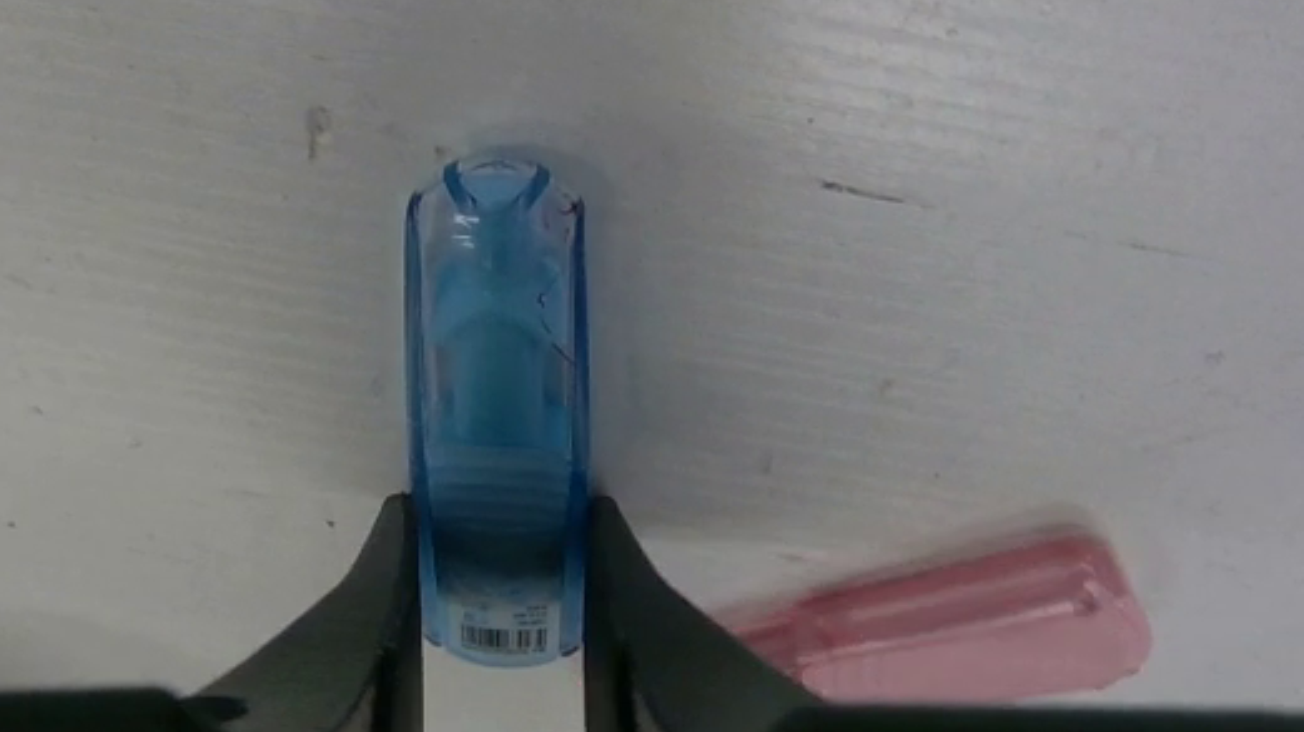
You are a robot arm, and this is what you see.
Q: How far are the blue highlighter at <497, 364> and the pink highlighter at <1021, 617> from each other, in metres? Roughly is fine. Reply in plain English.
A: About 0.09 metres apart.
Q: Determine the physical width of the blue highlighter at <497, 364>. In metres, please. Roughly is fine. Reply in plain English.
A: 0.02 metres or so.
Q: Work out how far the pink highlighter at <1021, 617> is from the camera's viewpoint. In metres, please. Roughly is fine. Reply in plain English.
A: It's about 0.14 metres away.
